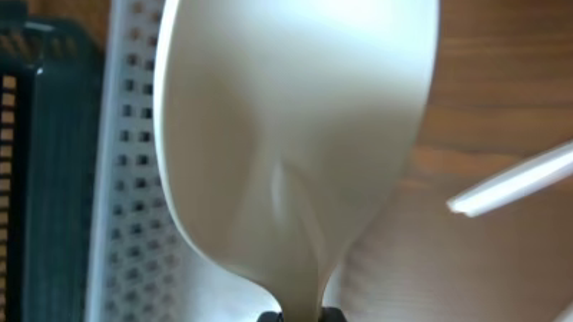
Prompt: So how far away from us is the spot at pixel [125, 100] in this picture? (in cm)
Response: About 23.8cm

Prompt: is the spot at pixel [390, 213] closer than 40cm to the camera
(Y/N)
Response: Y

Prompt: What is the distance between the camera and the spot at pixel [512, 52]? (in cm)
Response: About 26.1cm

